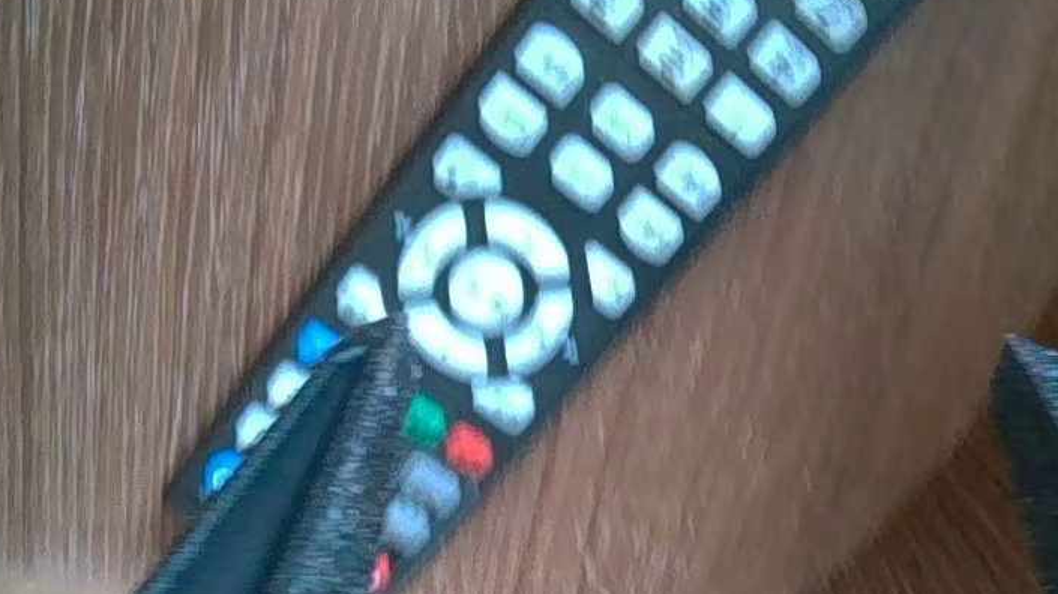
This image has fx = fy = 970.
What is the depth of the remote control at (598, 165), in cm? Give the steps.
True span ≈ 4.7 cm
Opposite edges: (478, 62), (695, 249)
Span in pixels = √((695 - 478)² + (249 - 62)²) = 286 px
Depth = focal length × true span / span in pixels = 970 × 4.7 / 286 = 15.9 cm
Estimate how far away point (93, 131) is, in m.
0.173
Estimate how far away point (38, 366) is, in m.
0.187
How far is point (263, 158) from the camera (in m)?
0.177
